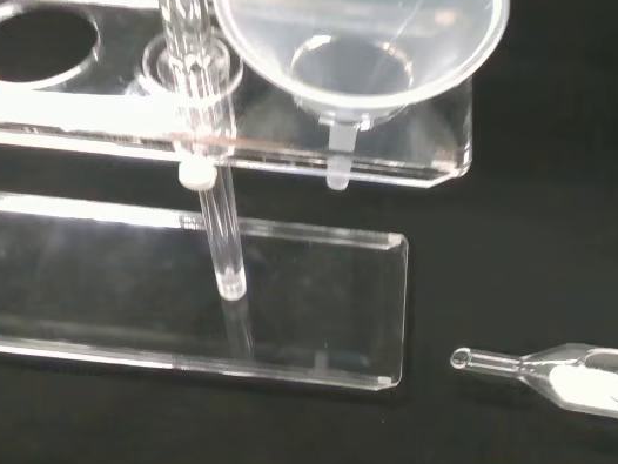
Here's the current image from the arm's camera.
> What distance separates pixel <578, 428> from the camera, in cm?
The depth is 37.8 cm.
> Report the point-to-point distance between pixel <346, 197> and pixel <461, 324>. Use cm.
Straight line: 10.8 cm.
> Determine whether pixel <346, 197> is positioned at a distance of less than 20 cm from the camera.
No
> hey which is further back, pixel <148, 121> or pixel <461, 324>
Pixel <461, 324> is further.
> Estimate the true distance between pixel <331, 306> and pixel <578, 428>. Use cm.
Around 14.7 cm, point to point.
